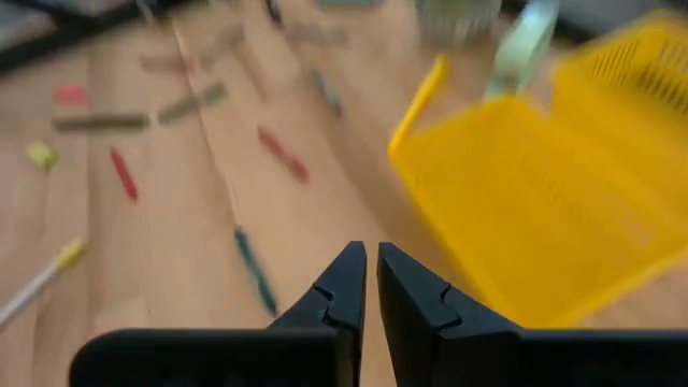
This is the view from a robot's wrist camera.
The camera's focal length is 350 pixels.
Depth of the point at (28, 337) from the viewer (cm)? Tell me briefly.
28.5 cm, roughly.
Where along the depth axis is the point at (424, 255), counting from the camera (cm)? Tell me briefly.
26.6 cm or so.
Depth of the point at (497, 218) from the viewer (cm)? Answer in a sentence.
It's 26.9 cm away.
